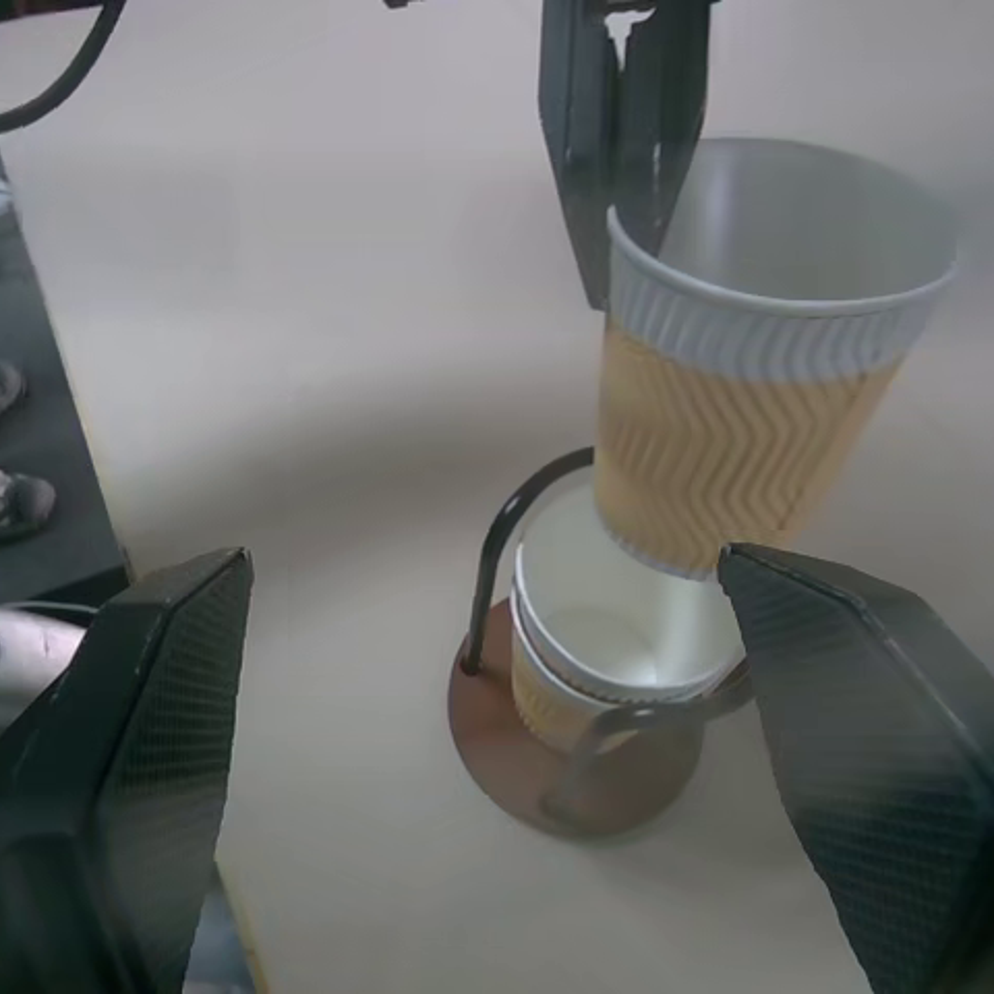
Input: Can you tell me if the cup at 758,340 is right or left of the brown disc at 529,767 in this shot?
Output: Right.
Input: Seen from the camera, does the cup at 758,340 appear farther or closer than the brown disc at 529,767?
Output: Closer.
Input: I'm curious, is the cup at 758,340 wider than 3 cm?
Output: Yes.
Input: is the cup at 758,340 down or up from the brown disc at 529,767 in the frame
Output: Up.
